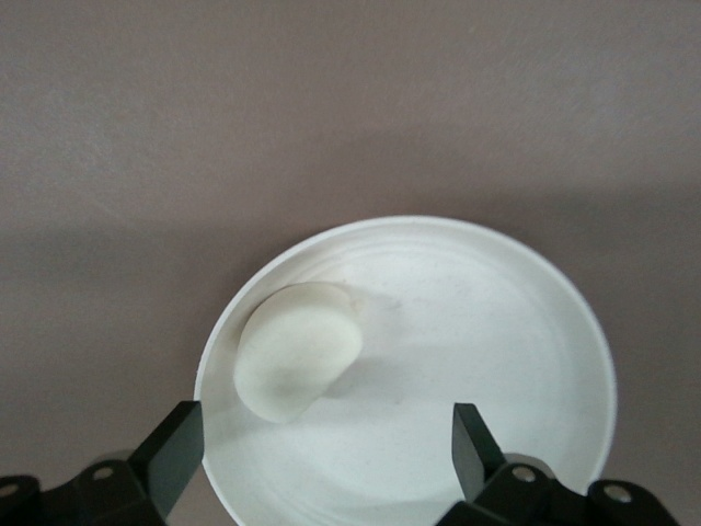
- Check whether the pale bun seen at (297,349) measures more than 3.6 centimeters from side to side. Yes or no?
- Yes
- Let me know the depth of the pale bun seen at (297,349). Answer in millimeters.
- Roughly 188 millimeters from the viewpoint.
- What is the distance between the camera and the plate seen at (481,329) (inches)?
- The camera is 8.4 inches from the plate seen at (481,329).
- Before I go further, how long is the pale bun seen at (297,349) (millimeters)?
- It comes to about 73 millimeters.
